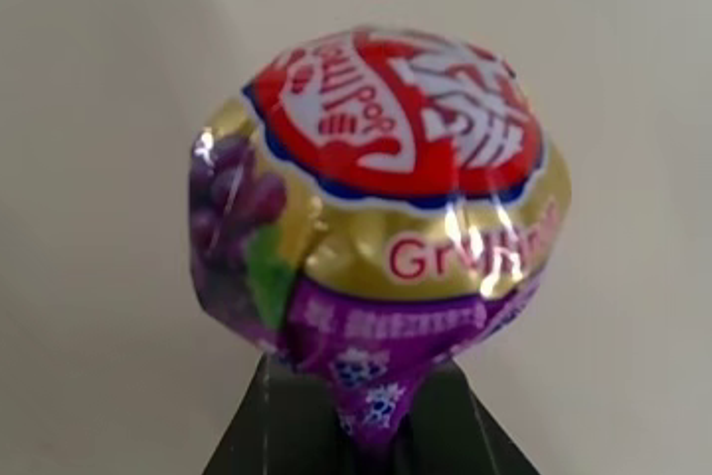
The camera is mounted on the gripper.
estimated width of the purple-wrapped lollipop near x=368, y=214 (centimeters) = 3
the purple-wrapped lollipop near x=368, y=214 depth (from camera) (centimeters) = 6
